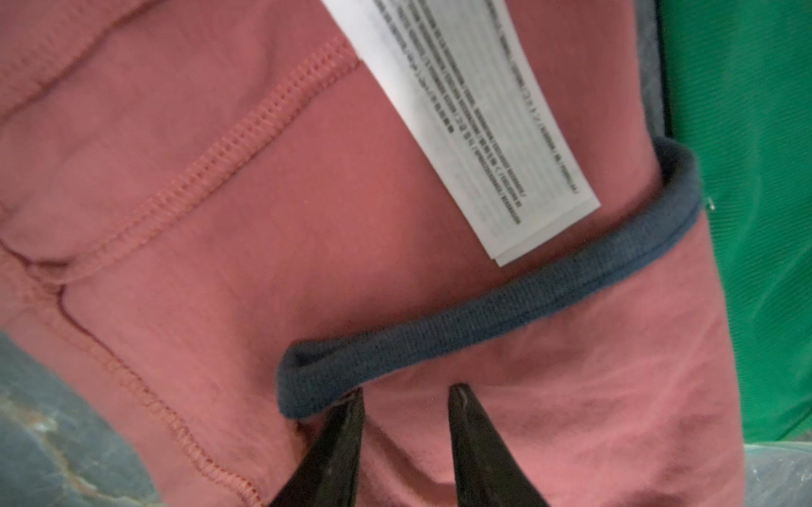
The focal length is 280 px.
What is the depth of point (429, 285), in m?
0.086
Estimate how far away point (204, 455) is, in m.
0.097
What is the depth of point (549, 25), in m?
0.072
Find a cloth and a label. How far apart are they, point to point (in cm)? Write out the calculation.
Cloth: pixel (232, 217), depth ≈ 7.6 cm
Label: pixel (441, 51), depth ≈ 7.0 cm
Offset in the image plane ≈ 6.7 cm
Depth offset = 7.6 − 7.0 = 0.6 cm
Distance = √(offset in the image plane² + depth offset²) = √(6.7² + 0.6²) = 6.7 cm
